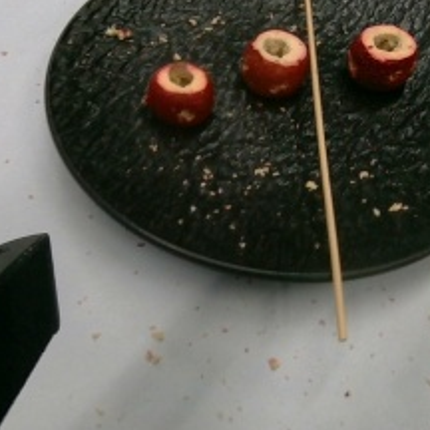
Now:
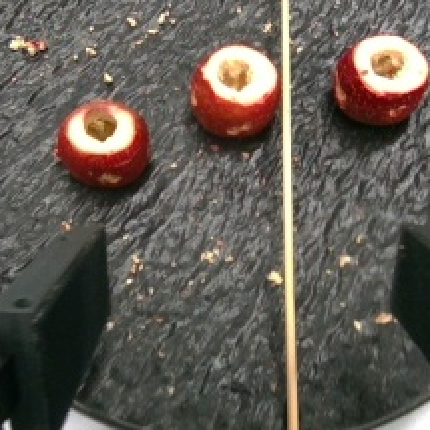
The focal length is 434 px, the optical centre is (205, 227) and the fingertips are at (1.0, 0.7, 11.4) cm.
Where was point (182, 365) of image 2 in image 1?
[247, 233]
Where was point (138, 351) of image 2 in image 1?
[214, 224]
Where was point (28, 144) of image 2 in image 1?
[121, 96]
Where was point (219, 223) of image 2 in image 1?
[267, 152]
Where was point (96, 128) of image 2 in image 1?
[176, 80]
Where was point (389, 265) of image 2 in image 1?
[396, 178]
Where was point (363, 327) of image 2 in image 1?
[381, 214]
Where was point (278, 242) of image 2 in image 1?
[310, 164]
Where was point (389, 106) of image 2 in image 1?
[388, 71]
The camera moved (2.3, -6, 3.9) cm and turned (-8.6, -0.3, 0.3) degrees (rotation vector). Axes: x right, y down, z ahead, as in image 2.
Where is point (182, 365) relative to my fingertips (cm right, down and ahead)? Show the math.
In image 1: (247, 233)
Lens distortion: small
With the camera's turn undone = (247, 233) rotated by (8.6, 0.3, -0.3) degrees = (250, 167)
Disparity in y = 167 − 365 = -198 px
Pixels from centre = 167 − 227 = -60 px
Depth = (focal length × move down − pixels from centre × move ahead) ÷ disparity = (434 × (-6) − (-60) × 3.9) ÷ (-198) = (-2604 − (-234)) ÷ (-198) = -2370 ÷ (-198) = 12.0 cm
Right of the camera = (x − centre x) × depth ÷ focal length = (182 − 205) × 12.0 ÷ 434 = -0.6 cm
Down from the camera = (y − centre y) × depth ÷ focal length = (365 − 227) × 12.0 ÷ 434 = 3.8 cm
Offset = (right, down, depth) − fingertips = (-0.6, 3.8, 12.0) − (1.0, 0.7, 11.4) = (-1.6, 3.1, 0.6) cm
Would the fingertips close on that exact spot? no
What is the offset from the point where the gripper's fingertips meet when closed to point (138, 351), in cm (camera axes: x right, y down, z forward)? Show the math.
In image 1: (214, 224)
Lens distortion: small
With the camera's turn undone = (214, 224) rotated by (8.6, 0.3, -0.3) degrees = (216, 158)
Disparity in y = 158 − 351 = -193 px
Pixels from centre = 158 − 227 = -69 px
Depth = (focal length × move down − pixels from centre × move ahead) ÷ disparity = (434 × (-6) − (-69) × 3.9) ÷ (-193) = (-2604 − (-269.1)) ÷ (-193) = -2334.9 ÷ (-193) = 12.1 cm
Right of the camera = (x − centre x) × depth ÷ focal length = (138 − 205) × 12.1 ÷ 434 = -1.9 cm
Down from the camera = (y − centre y) × depth ÷ focal length = (351 − 227) × 12.1 ÷ 434 = 3.5 cm
Offset = (right, down, depth) − fingertips = (-1.9, 3.5, 12.1) − (1.0, 0.7, 11.4) = (-2.9, 2.8, 0.7) cm
Would the fingertips close on that exact spot? no
